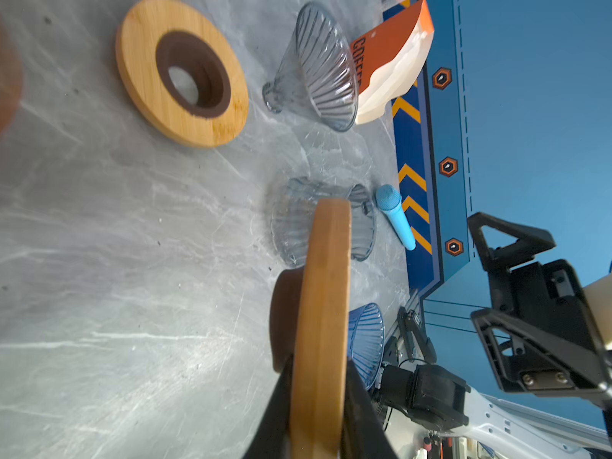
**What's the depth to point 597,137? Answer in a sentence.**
I'd estimate 18.3 in.

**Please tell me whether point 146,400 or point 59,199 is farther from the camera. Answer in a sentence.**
I'd go with point 146,400.

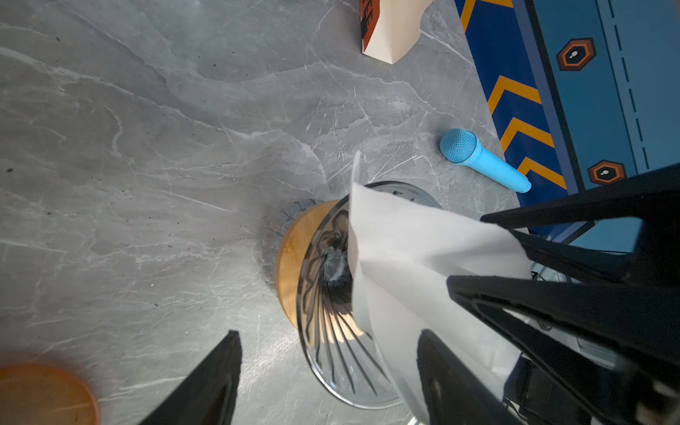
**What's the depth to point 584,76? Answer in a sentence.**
I'd estimate 15.1 in.

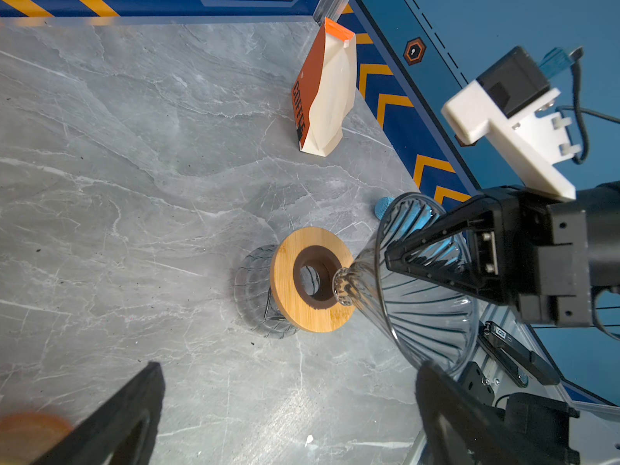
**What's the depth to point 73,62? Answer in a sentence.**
I'd estimate 12.0 in.

